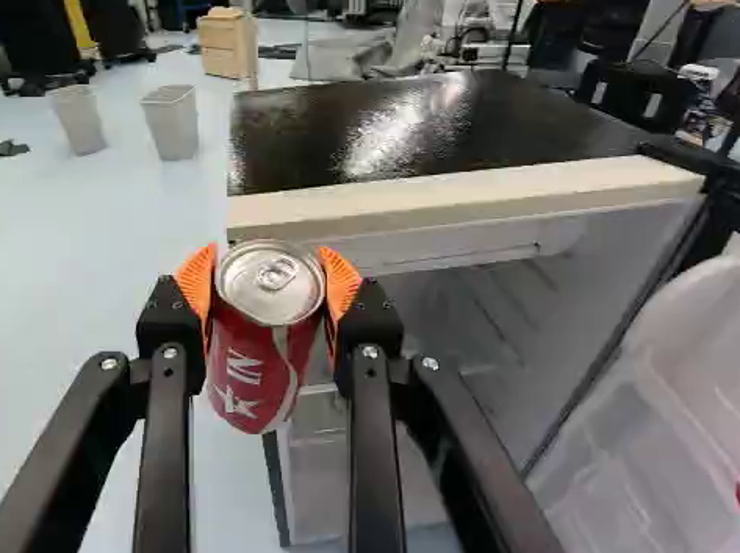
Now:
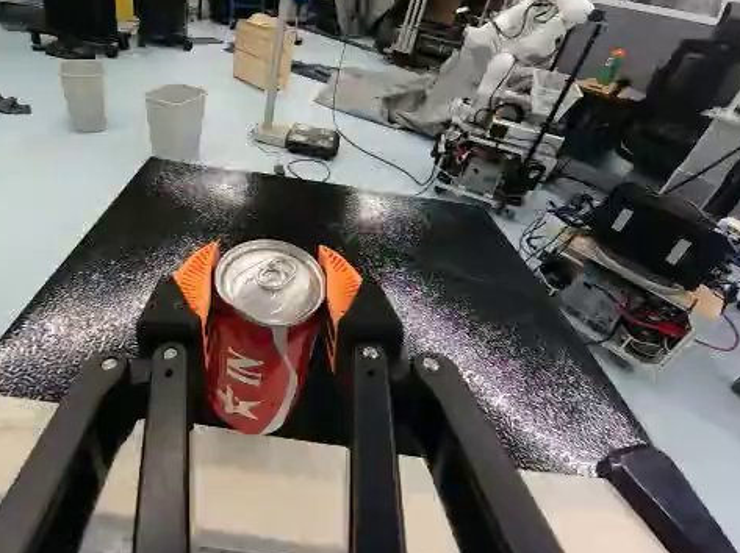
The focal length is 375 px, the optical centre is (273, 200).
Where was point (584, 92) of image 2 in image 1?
[537, 0]
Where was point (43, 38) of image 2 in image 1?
[12, 82]
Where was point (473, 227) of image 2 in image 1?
[495, 80]
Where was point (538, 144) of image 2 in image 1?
[509, 57]
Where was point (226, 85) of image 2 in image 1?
[201, 83]
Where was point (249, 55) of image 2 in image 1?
[217, 49]
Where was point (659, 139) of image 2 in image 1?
[613, 25]
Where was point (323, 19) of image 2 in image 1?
[271, 3]
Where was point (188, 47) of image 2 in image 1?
[152, 58]
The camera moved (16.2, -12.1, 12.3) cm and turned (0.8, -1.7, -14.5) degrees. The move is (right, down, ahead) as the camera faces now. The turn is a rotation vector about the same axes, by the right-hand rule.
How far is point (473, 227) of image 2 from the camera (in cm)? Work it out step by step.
Match in image 1: (495, 80)
Lens distortion: small
Corrected for the turn = (495, 80) rotated by (-0.8, 1.7, 14.5) degrees = (532, 145)
Parallax in y = 145 - 227 = -82 px
Pixels from centre = 145 - 200 = -55 px
Depth = (focal length · move down - pixels from centre · move ahead) / parallax = (375 · (-12.1) - (-55) · 12.3) / (-82) = (-4537.5 - (-676.5)) / (-82) = -3861 / (-82) = 47.1 cm
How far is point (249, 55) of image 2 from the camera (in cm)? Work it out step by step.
Match in image 1: (217, 49)
Lens distortion: small
Corrected for the turn = (217, 49) rotated by (-0.8, 1.7, 14.5) degrees = (267, 48)
Parallax in x = 267 - 249 = 18 px
Pixels from centre = 267 - 273 = -6 px
Depth = (focal length · move right - pixels from centre · move ahead) / parallax = (375 · 16.2 - (-6) · 12.3) / 18 = (6075 - (-73.8)) / 18 = 6148.8 / 18 = 341.6 cm
